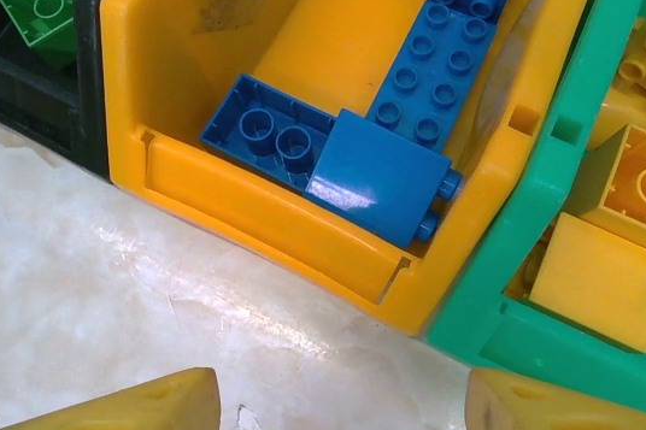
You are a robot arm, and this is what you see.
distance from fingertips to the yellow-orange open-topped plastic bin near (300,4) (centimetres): 18.3
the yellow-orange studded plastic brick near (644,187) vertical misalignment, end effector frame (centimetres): up: 1.4
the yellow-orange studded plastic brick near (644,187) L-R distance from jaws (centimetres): right: 9.7
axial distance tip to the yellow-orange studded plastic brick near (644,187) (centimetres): 7.0
